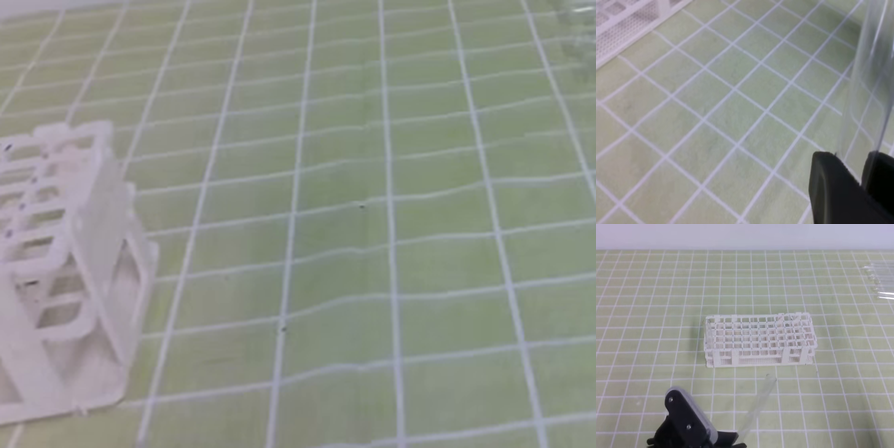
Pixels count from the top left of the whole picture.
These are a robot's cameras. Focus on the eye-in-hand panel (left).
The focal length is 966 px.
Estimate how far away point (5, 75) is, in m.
0.634
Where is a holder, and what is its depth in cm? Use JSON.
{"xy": [33, 272], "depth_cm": 31.3}
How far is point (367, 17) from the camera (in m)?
0.651
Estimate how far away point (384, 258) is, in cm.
41.6
